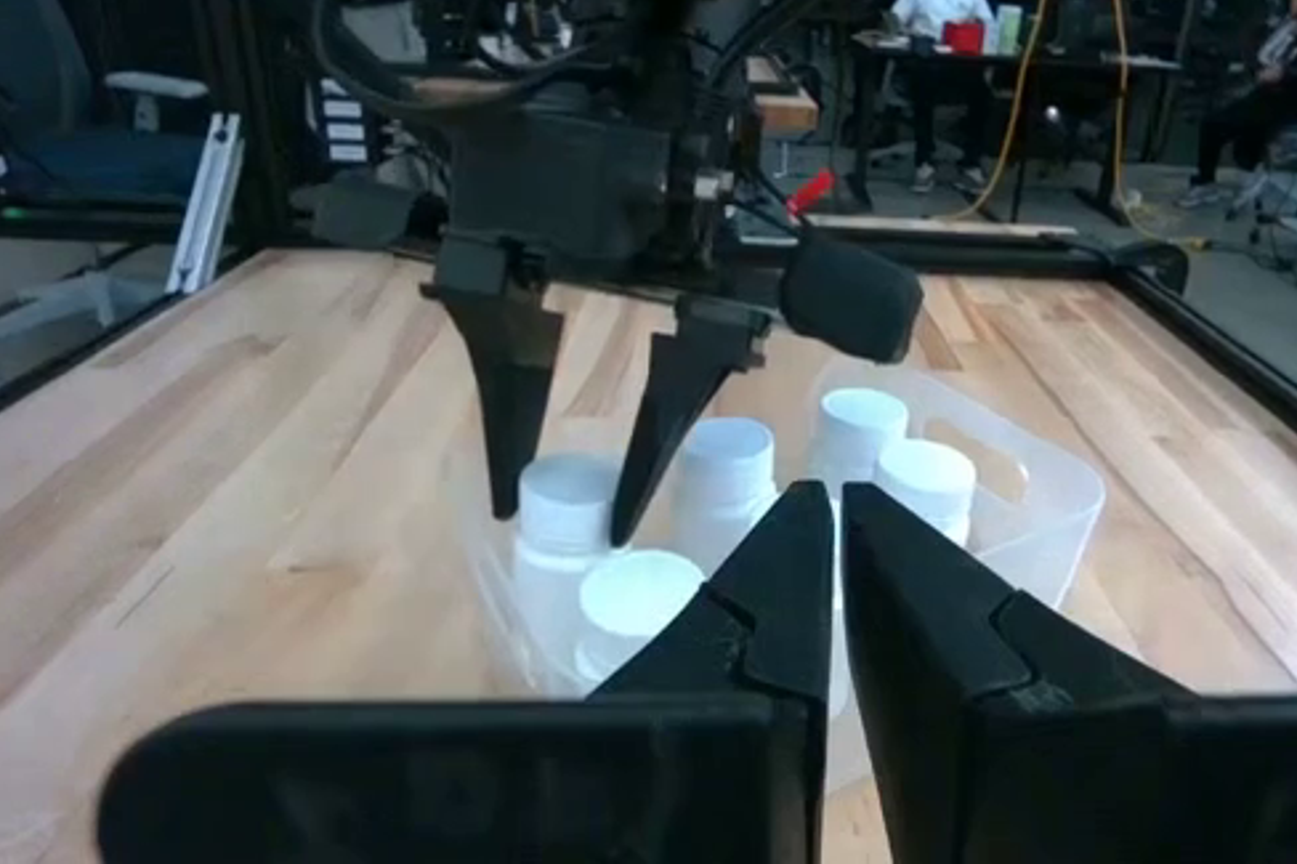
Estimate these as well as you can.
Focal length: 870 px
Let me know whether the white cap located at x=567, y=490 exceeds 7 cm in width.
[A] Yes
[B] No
B
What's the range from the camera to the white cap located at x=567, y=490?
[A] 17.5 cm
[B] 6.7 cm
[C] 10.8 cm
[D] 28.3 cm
D
